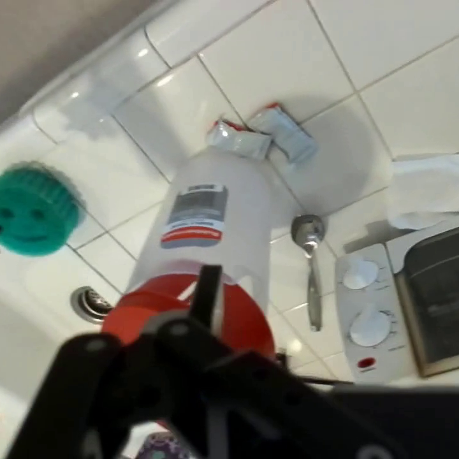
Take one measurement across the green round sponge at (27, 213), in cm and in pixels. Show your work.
Real size ≈ 9.9 cm
Edge pixels: (4, 246), (53, 177)
Apparent size = √((53 − 4)² + (246 − 177)²) = 85 px
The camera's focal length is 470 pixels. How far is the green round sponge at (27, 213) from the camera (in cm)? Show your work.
Distance = focal length × real size / apparent size = 470 × 9.9 / 85 = 54.7 cm
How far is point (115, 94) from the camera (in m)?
0.47
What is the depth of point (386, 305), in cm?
45.6
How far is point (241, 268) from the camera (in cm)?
35.5
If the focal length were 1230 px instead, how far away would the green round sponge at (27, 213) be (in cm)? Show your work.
Distance = focal length × real size / apparent size = 1230 × 9.9 / 85 = 143.3 cm
